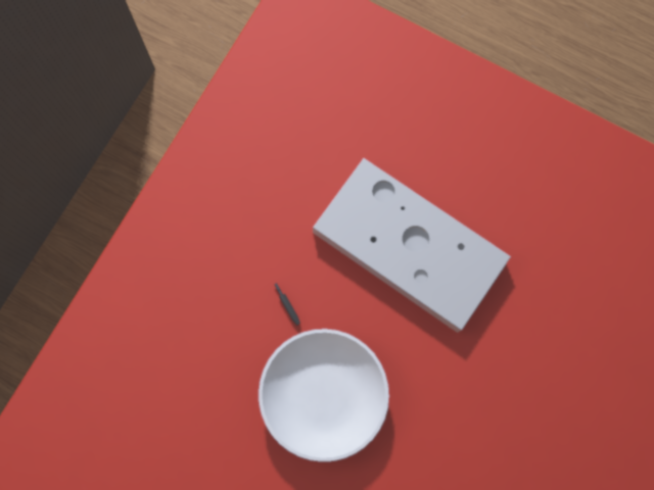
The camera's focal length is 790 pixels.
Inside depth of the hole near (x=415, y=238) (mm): 8
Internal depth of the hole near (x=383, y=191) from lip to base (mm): 6
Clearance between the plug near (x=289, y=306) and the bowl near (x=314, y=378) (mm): 20
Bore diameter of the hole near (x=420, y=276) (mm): 14
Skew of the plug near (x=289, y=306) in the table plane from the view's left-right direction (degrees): 60
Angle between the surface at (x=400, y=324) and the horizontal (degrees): 0
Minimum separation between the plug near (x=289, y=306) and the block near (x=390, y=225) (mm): 65
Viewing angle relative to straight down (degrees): 13
